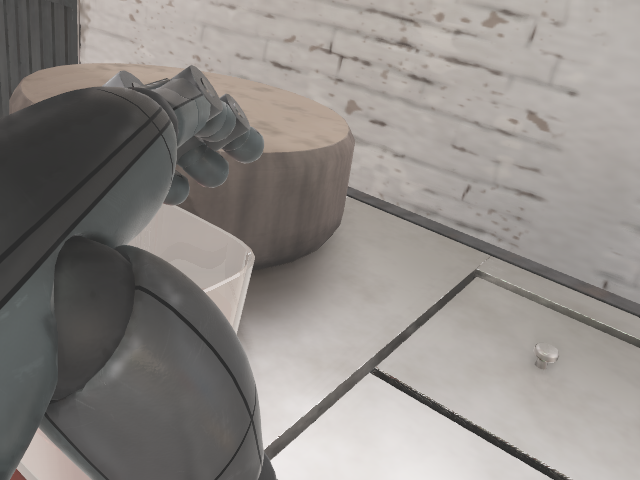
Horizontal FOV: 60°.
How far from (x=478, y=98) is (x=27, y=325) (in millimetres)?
1536

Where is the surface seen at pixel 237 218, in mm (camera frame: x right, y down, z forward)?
(-85, -22, 565)

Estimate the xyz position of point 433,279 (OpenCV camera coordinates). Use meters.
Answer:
(0.139, 0.048, 0.672)

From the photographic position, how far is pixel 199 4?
1869 millimetres

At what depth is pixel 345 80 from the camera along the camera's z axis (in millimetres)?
1668

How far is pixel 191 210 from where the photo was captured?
547 mm

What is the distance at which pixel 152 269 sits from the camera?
9.2 centimetres

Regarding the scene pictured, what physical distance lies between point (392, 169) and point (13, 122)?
1612 mm

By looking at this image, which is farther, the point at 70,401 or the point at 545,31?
the point at 545,31

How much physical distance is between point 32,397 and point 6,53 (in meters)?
3.011

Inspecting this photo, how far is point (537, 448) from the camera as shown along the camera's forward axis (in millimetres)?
449

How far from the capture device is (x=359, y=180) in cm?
174.1

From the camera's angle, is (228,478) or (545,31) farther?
(545,31)

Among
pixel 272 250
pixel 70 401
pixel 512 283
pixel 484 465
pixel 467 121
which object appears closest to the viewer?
pixel 70 401

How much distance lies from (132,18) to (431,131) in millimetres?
1234

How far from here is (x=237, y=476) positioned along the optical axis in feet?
0.340

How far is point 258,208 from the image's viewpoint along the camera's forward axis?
0.572 m

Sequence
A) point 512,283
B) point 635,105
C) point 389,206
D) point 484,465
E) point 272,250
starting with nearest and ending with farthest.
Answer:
point 484,465, point 272,250, point 512,283, point 389,206, point 635,105

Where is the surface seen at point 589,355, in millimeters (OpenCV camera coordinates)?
(290, 124, 592)

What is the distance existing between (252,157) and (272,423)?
24.6cm

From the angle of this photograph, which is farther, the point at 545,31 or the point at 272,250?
the point at 545,31

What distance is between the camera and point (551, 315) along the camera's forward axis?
25.89 inches
